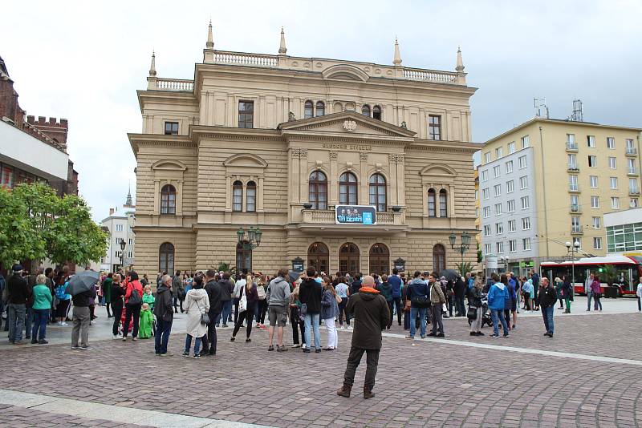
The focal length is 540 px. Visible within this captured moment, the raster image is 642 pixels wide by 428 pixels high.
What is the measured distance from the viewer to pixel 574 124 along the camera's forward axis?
2532 inches

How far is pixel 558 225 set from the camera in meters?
62.2

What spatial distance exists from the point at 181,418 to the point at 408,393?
3.52 metres

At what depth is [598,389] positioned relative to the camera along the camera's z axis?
877 cm

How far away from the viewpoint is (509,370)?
1052 centimetres

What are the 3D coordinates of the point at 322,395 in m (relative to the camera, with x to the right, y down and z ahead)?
(0.02, 2.81, 8.41)

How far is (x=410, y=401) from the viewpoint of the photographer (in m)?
7.97

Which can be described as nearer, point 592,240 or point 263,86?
point 263,86

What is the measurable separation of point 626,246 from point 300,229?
117 ft

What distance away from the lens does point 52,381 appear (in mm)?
9336

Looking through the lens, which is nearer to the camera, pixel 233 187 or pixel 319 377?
pixel 319 377

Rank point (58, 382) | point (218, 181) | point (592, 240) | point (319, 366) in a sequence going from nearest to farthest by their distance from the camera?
point (58, 382) < point (319, 366) < point (218, 181) < point (592, 240)

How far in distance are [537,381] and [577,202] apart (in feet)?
198

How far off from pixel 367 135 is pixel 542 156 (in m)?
33.0

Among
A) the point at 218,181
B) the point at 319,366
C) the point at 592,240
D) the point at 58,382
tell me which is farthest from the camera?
the point at 592,240

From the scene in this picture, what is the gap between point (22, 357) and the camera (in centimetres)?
1216

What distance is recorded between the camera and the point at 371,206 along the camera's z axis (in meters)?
37.9

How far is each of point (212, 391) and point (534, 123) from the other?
63.1m

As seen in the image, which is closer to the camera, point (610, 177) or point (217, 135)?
point (217, 135)

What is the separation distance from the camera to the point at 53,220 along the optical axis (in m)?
20.9

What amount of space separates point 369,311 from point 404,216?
101 ft

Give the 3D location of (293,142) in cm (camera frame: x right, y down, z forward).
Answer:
(-194, -504, 3809)

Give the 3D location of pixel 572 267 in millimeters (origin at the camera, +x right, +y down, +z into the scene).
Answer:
(19924, 4226, 43000)
